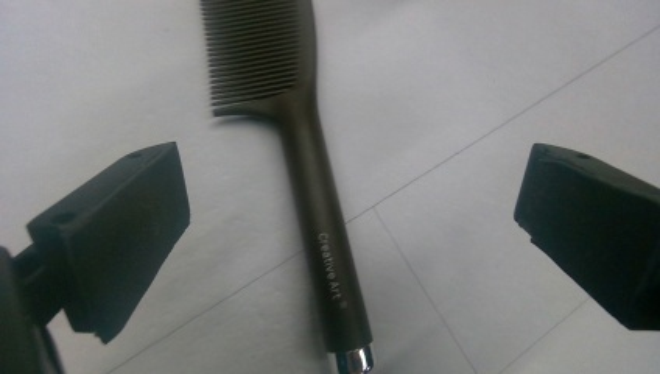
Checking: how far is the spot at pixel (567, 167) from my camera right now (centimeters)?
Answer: Approx. 7.4 cm.
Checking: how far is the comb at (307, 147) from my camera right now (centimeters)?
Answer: Approx. 14.0 cm.
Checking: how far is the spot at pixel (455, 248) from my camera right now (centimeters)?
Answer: Approx. 15.6 cm.
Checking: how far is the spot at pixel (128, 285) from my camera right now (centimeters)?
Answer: Approx. 6.6 cm.
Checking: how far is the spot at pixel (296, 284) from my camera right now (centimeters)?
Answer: Approx. 14.3 cm.
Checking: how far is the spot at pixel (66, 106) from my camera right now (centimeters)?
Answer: Approx. 14.1 cm.
